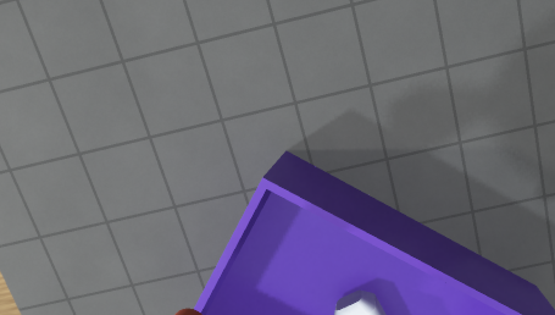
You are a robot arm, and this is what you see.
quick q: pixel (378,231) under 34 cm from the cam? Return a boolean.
true

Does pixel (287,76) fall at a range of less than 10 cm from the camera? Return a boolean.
false

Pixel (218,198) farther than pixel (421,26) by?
about 3.8 cm

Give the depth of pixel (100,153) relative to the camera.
about 23.4 cm

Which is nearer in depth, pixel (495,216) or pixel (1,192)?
pixel (495,216)

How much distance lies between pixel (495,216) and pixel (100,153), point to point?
about 20.0 cm

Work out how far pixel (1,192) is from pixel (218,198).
about 10.9 cm

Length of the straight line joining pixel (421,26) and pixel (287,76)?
about 6.6 cm

